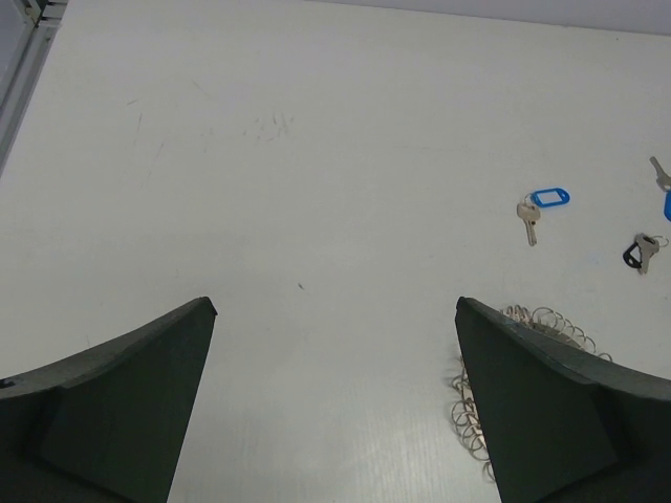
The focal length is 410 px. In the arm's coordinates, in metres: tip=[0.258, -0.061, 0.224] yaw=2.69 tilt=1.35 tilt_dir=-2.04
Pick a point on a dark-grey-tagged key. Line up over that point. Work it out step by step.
Dark-grey-tagged key: pixel (639, 252)
Where the gripper would land: (310, 393)
Offset right in the picture ≈ 0.355 m
Offset up in the picture ≈ 0.154 m
Picture right, in the arm's axes = (cos(yaw), sin(yaw)) = (cos(2.69), sin(2.69)) = (-0.900, 0.436)
Picture up, in the arm's axes = (-sin(yaw), cos(yaw)) = (-0.436, -0.900)
Move = offset right · picture right + offset up · picture up = 0.355 · (-0.900, 0.436) + 0.154 · (-0.436, -0.900) = (-0.387, 0.016) m
Goal = tip + move = (0.258, -0.061) + (-0.387, 0.016) = (-0.129, -0.045) m
Distance to move = √((-0.387)² + 0.016²) = 0.387 m
Lined up before the move (within 0.02 m)? 0.387 ≥ 0.02, so no
